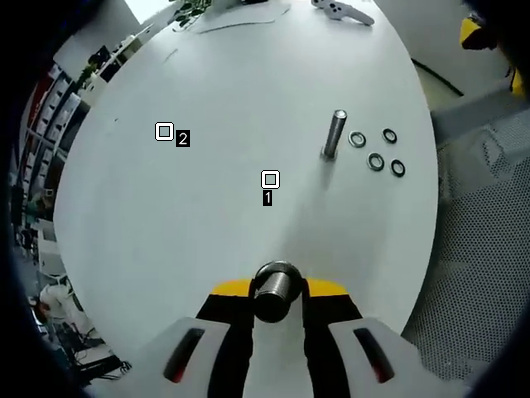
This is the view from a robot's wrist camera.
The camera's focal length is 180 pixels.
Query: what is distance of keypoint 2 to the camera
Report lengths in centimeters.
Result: 19.4 cm
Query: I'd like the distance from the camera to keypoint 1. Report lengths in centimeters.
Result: 15.9 cm
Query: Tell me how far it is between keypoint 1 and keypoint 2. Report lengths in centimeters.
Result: 17.2 cm
